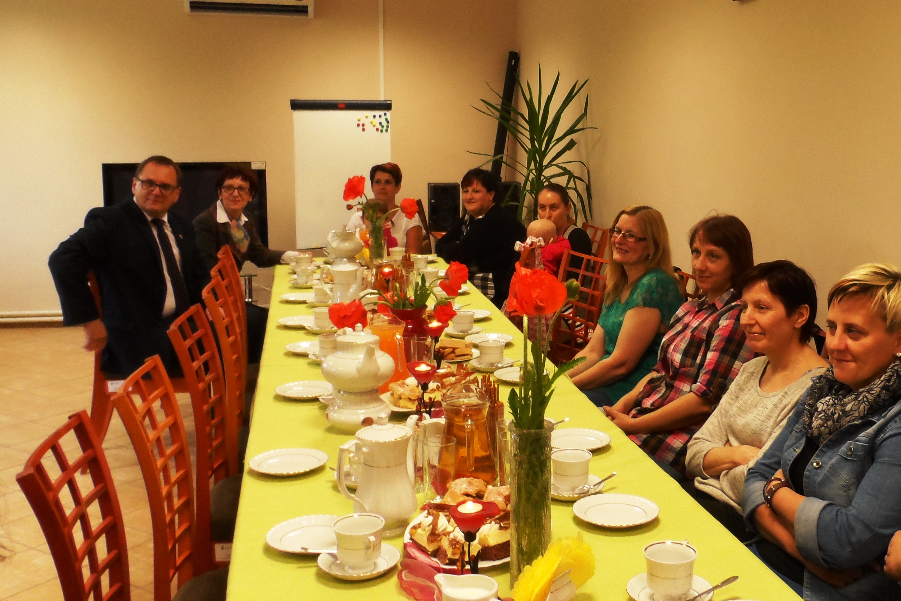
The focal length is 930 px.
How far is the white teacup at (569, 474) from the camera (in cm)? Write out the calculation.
Endpoints: (571, 448), (571, 493)
Real size: about 9.3 cm
Size in pixels = 493 - 448 = 45 px
Distance from the camera = focal length * real size / size in pixels = 930 * 9.3 / 45 = 192.2 cm
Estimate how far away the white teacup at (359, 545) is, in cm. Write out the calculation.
Endpoints: (359, 513), (359, 571)
Real size: about 9.5 cm
Size in pixels = 571 - 513 = 58 px
Distance from the camera = focal length * real size / size in pixels = 930 * 9.5 / 58 = 152.3 cm
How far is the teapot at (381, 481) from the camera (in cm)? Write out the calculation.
Endpoints: (388, 422), (388, 528)
Real size: about 19.9 cm
Size in pixels = 528 - 422 = 106 px
Distance from the camera = focal length * real size / size in pixels = 930 * 19.9 / 106 = 174.6 cm
